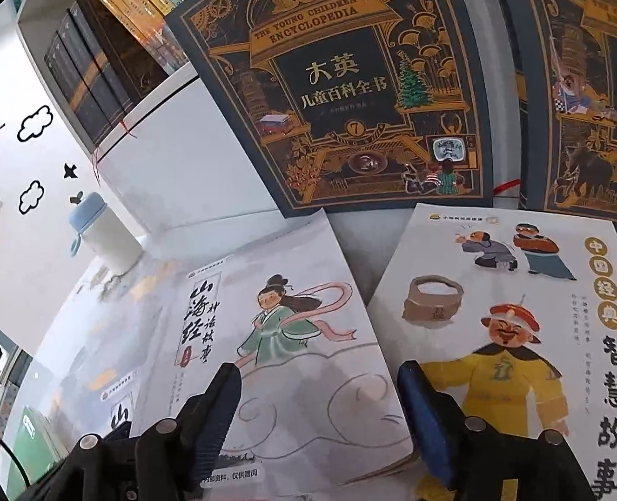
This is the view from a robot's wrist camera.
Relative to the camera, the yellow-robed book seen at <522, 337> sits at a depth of 10 cm.
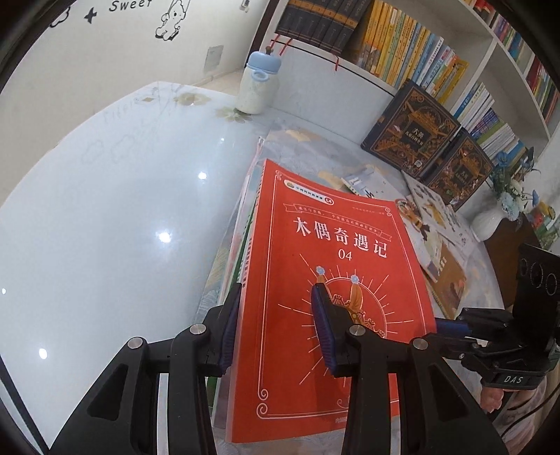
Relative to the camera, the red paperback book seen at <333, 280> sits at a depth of 15 cm.
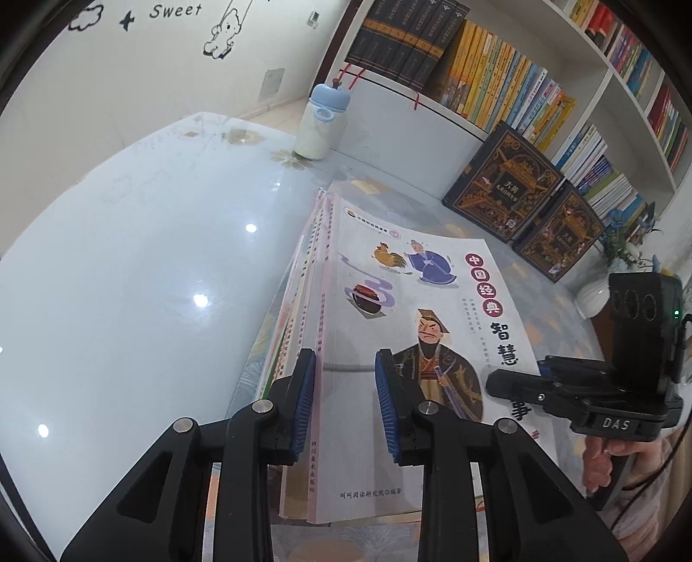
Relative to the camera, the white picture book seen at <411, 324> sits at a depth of 18 cm.
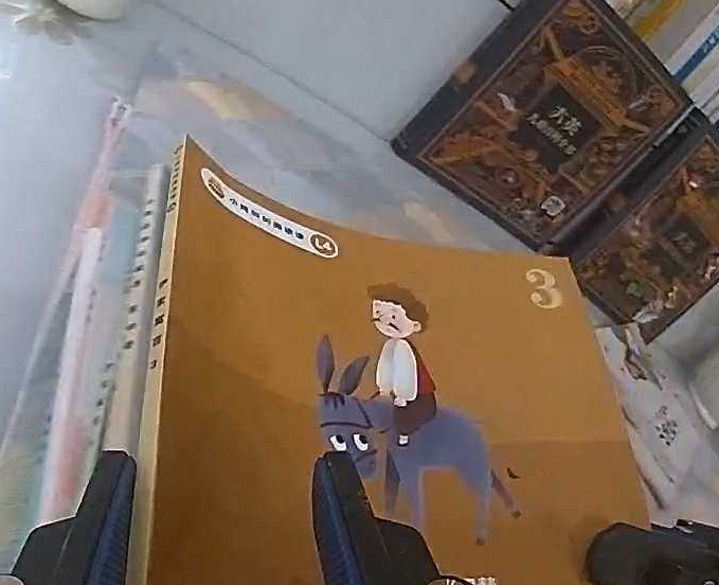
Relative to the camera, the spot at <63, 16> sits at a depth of 38 cm.
